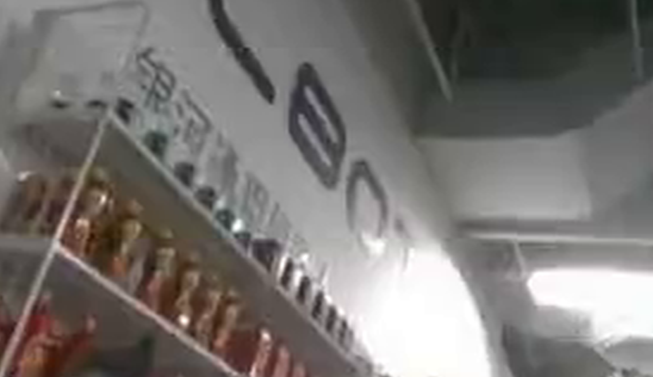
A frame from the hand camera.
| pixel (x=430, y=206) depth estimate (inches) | 204.3 |
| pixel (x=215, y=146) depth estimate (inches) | 112.7 |
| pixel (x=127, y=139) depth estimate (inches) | 71.6 |
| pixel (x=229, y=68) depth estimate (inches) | 116.2 |
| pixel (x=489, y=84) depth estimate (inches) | 194.3 |
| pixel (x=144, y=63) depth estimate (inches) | 97.4 |
